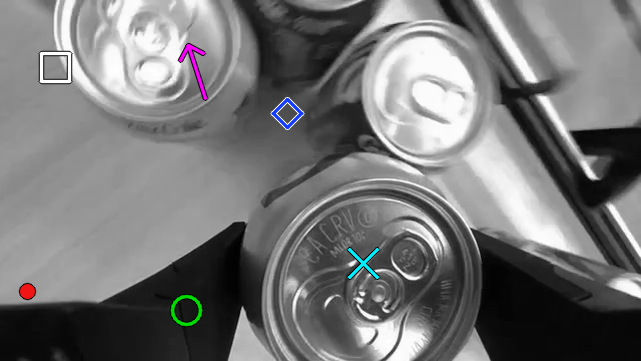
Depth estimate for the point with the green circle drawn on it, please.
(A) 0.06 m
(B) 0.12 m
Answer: A
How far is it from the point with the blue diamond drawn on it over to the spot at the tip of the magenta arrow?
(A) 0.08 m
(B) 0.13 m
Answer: B
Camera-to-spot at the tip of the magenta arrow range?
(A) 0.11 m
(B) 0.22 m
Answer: A
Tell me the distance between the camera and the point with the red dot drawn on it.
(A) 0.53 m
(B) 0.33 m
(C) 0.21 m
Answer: C
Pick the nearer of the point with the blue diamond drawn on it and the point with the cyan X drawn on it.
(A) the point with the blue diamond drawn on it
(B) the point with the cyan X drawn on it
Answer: B
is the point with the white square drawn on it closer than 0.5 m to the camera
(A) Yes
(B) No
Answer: A
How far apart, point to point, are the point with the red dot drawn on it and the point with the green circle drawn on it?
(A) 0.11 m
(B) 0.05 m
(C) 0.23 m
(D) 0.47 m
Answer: C
